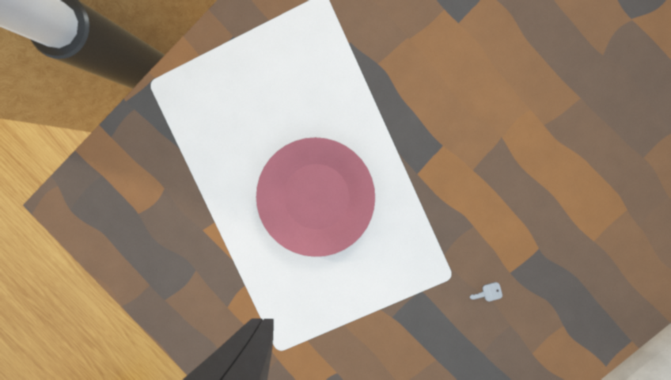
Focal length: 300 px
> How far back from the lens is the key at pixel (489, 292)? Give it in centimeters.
42.8 cm.
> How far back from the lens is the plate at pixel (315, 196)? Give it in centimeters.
43.0 cm.
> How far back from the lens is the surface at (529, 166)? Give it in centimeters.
41.9 cm.
